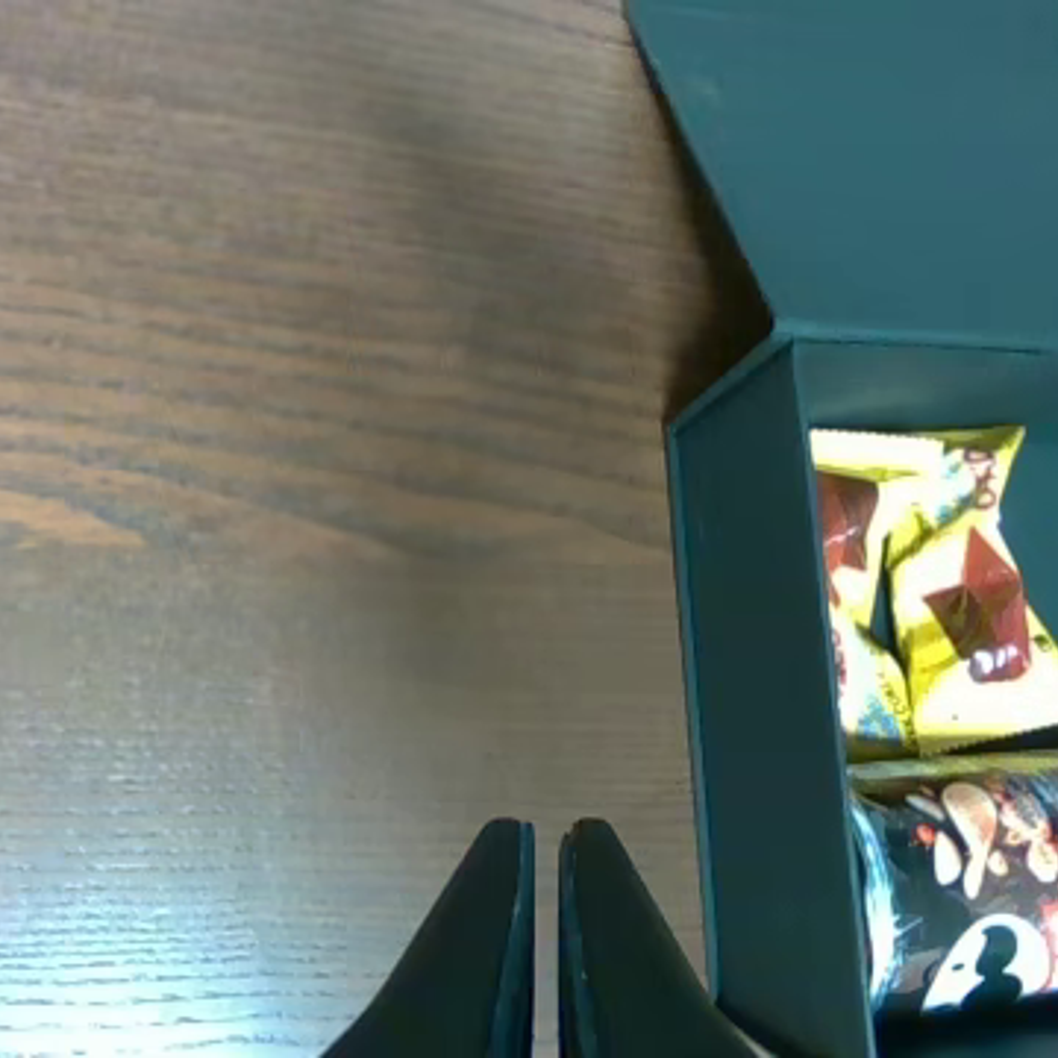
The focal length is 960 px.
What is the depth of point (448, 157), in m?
0.317
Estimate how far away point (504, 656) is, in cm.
28.9
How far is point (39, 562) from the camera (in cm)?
26.2
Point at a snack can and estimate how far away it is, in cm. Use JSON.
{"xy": [1035, 877], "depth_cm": 23.6}
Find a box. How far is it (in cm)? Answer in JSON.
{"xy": [1015, 277], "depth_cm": 27.4}
